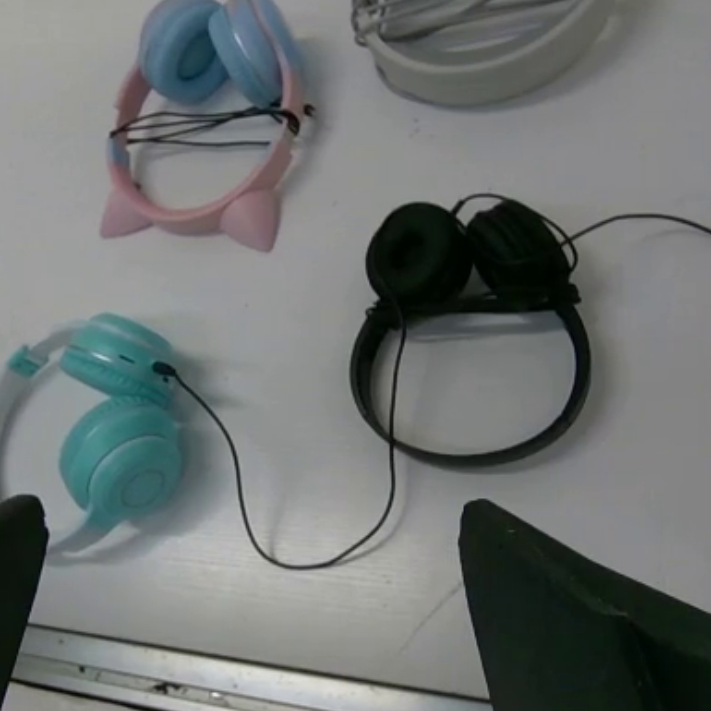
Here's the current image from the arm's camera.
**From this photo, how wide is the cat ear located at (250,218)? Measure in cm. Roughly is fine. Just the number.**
5

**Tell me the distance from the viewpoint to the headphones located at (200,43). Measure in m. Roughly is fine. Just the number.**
0.60

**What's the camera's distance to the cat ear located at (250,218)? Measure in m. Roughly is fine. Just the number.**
0.57

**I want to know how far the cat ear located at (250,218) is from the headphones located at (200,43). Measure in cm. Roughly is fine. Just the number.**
17

